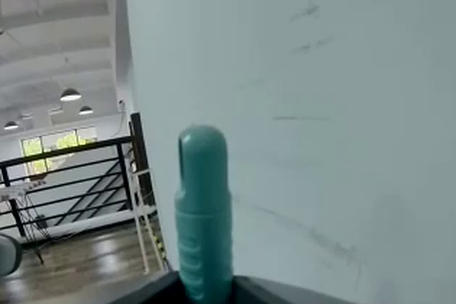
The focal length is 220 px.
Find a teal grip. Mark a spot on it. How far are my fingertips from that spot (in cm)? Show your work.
Where the fingertips would meet: at (196, 263), depth ≈ 10.7 cm
Teal grip: at (203, 199), depth ≈ 8.4 cm
Ahead = object depth - fingertip depth = 8.4 - 10.7 = -2.3 cm
Right of the fingertips ≈ 0.4 cm
Down from the fingertips ≈ -3.8 cm
Distance = √(ahead² + right² + down²) = √((-2.3)² + 0.4² + (-3.8)²) = 4.5 cm
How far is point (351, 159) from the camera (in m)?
0.149
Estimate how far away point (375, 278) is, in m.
0.134
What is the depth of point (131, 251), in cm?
193.0
